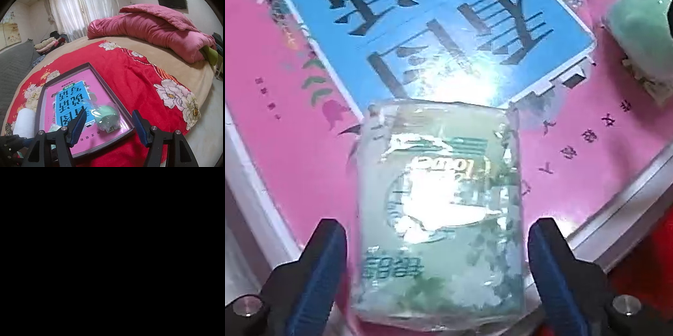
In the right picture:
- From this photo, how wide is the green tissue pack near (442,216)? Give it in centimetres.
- 5.2 cm
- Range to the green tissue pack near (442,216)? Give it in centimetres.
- 12.1 cm
